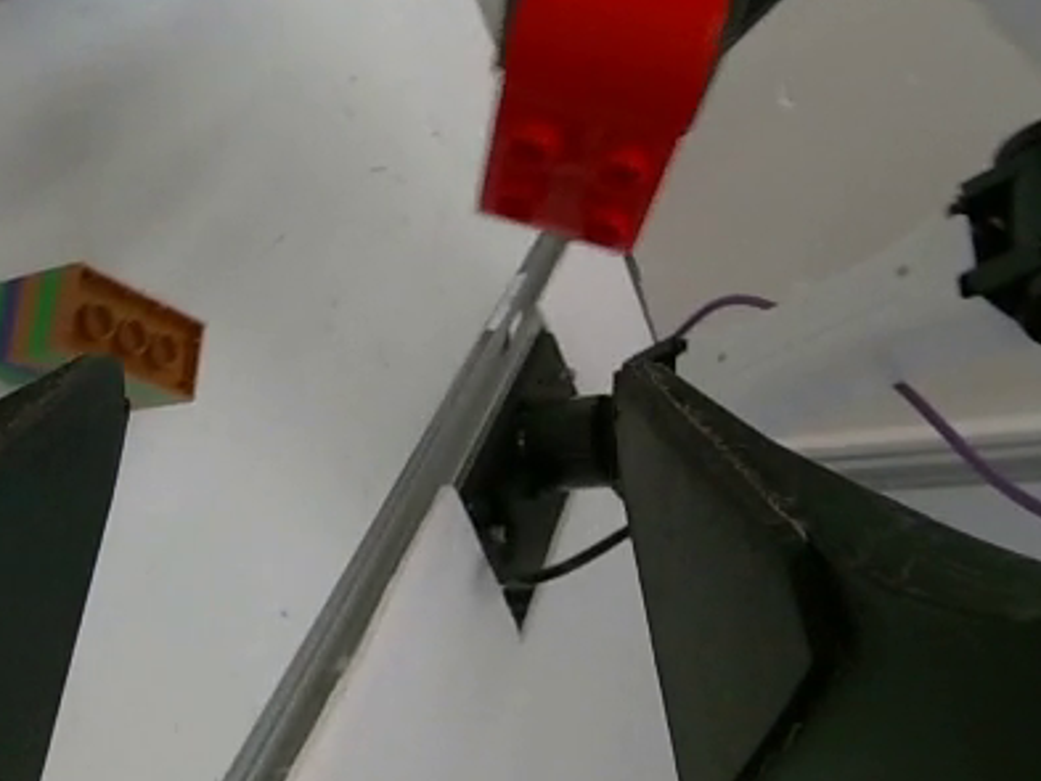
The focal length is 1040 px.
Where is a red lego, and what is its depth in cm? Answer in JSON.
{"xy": [613, 43], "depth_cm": 16.7}
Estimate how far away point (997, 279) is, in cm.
44.9
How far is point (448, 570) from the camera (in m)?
0.612
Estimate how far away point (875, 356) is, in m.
0.510
